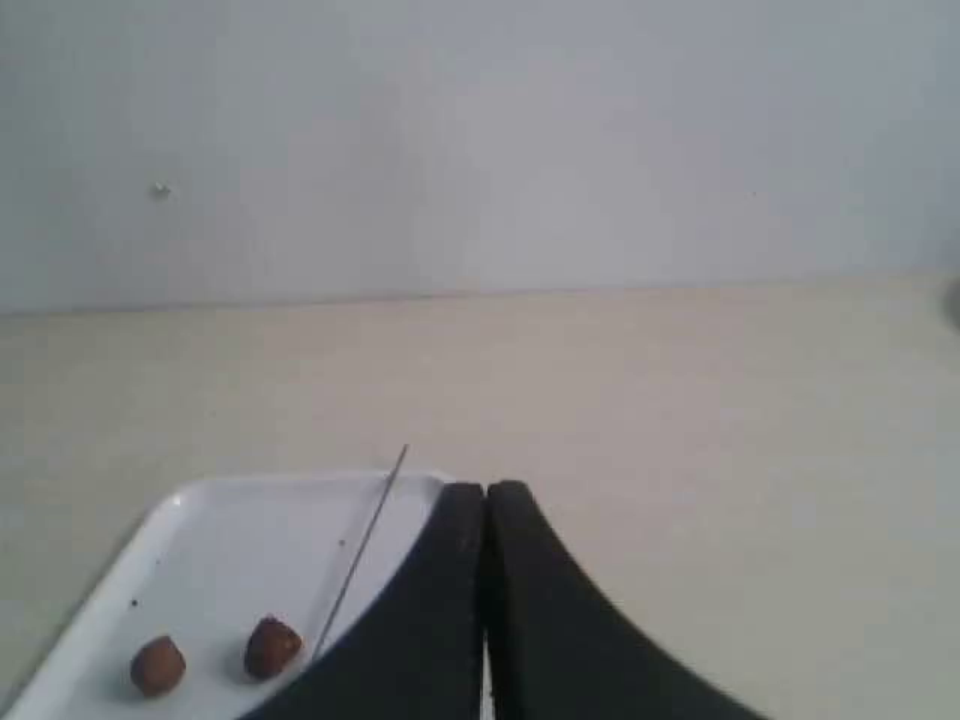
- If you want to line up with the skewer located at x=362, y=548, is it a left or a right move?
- left
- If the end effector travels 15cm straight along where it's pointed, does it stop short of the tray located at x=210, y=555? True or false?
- true
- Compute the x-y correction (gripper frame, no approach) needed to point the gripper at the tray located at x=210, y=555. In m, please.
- left: 0.149m, down: 0.191m
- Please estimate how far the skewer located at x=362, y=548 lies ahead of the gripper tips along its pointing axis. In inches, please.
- 9.5in
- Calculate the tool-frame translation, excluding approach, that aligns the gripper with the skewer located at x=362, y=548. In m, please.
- left: 0.063m, down: 0.182m
